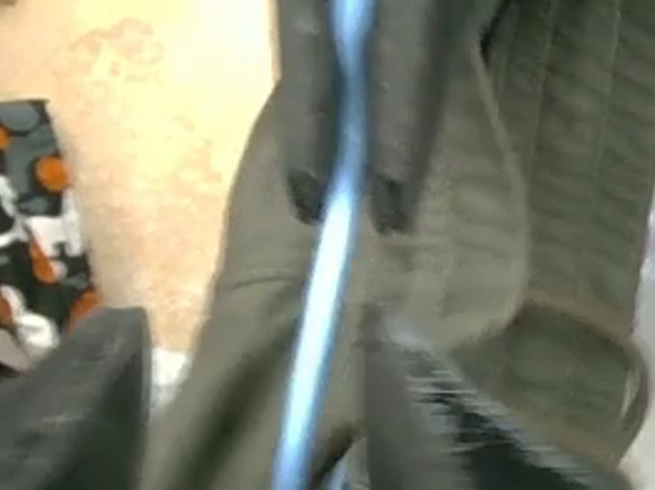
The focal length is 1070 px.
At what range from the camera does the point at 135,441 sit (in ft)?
0.457

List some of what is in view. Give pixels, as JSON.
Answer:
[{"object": "shorts", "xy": [506, 115]}]

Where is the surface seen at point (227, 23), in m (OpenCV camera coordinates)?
(-0.074, -0.163, 0.774)

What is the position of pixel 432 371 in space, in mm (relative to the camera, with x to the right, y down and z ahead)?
(11, 13, 115)

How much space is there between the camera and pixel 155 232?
669mm

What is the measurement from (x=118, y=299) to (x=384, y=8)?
53.7cm

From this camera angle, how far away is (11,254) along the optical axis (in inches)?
18.78

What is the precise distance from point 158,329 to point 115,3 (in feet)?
0.935

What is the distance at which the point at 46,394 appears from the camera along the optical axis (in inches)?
4.24

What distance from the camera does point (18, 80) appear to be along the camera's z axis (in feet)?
2.439

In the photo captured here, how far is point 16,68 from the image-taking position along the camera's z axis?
2.460 feet

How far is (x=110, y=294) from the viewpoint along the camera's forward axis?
2.111ft

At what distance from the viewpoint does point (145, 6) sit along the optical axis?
78.7 centimetres
